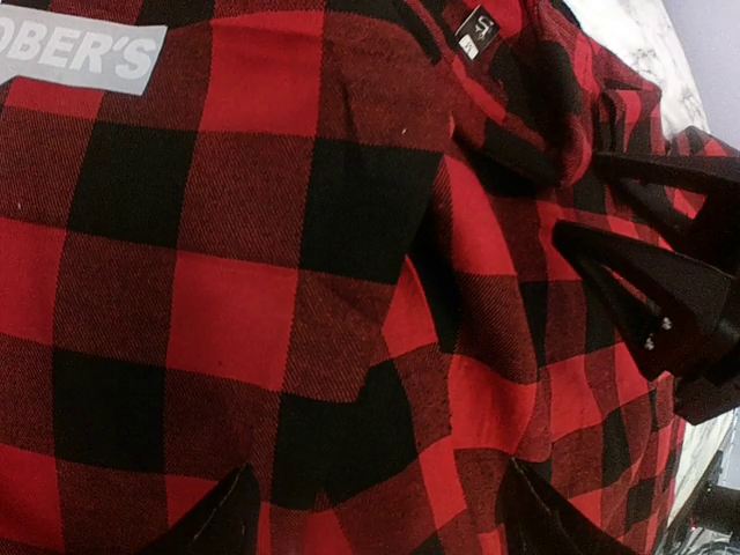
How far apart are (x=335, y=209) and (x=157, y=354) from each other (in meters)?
0.069

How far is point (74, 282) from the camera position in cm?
9.3

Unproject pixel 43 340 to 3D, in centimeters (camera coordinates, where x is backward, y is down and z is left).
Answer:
(-8.8, 1.7, 10.1)

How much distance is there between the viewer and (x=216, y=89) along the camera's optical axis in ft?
0.330

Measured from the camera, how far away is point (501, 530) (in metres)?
0.153

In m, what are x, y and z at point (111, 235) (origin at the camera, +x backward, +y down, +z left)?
(-0.099, -0.015, 0.080)

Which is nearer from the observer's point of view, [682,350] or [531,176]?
[682,350]

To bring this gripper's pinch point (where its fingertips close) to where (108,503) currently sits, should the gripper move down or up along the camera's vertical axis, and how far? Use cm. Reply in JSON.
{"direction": "down", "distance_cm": 1.8}

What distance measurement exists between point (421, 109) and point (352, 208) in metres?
0.033

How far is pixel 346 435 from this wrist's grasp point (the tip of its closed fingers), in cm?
2.5

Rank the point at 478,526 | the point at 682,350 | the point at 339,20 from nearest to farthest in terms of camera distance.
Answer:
the point at 339,20
the point at 682,350
the point at 478,526

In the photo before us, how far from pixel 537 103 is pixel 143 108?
173 mm

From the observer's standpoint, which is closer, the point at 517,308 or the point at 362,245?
the point at 362,245

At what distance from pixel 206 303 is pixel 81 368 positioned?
1.83 inches

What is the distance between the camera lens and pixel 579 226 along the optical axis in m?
0.141

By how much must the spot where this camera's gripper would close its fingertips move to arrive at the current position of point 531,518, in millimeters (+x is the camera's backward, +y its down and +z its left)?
(21, -1, -33)

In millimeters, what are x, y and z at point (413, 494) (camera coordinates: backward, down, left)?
(-129, 77, -13)

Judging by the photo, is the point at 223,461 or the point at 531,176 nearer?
the point at 223,461

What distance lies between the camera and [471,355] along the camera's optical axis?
149 mm

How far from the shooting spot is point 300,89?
9.4 centimetres

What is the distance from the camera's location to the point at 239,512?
7.9 cm

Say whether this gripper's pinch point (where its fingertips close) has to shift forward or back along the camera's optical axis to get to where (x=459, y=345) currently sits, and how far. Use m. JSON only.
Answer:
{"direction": "forward", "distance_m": 0.058}

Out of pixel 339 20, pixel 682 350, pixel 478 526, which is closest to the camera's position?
pixel 339 20

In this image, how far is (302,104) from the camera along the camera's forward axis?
0.096 m

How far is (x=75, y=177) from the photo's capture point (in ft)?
0.305

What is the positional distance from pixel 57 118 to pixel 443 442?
180mm

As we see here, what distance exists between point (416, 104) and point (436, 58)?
51 millimetres
